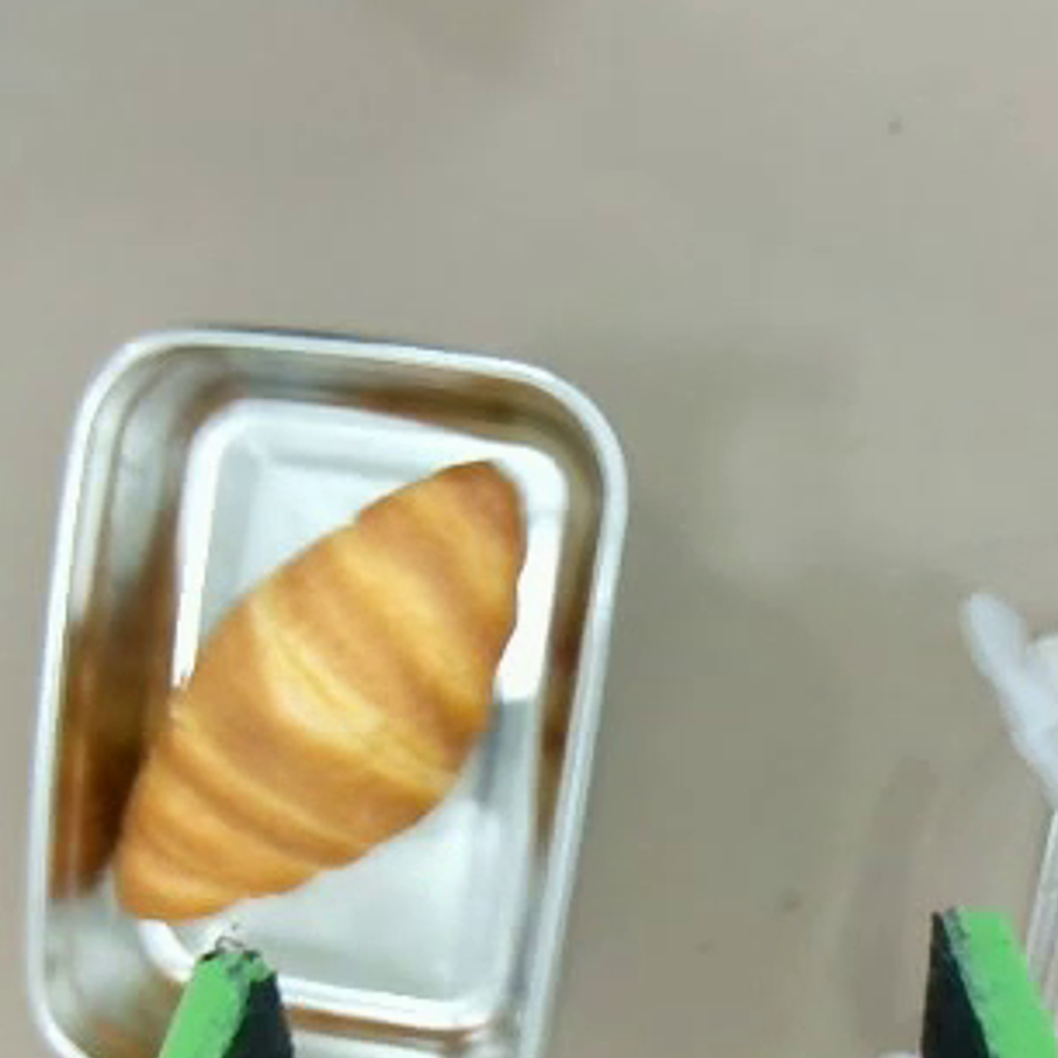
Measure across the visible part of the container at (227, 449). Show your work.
Real size ≈ 13.9 cm
Edge pixels: (44, 696), (586, 773)
Size in the image = √((586 - 44)² + (773 - 696)²) = 547 px
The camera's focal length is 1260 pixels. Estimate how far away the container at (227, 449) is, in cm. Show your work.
Distance from the camera = focal length × real size / size in the image = 1260 × 13.9 / 547 = 32.0 cm
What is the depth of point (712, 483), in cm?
32.9
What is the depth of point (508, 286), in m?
0.326
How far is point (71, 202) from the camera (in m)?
0.325
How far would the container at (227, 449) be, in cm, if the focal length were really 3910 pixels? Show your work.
Distance from the camera = focal length × real size / size in the image = 3910 × 13.9 / 547 = 99.4 cm
